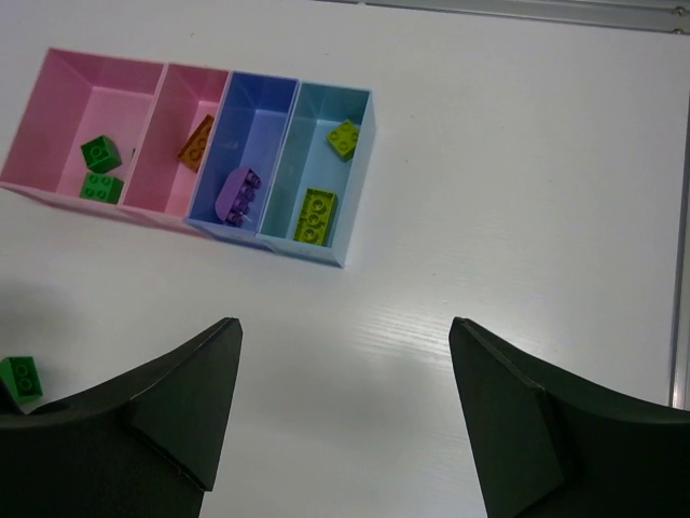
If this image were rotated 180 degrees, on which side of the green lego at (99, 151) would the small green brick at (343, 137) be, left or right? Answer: left
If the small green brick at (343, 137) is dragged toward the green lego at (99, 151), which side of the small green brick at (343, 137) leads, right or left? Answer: left
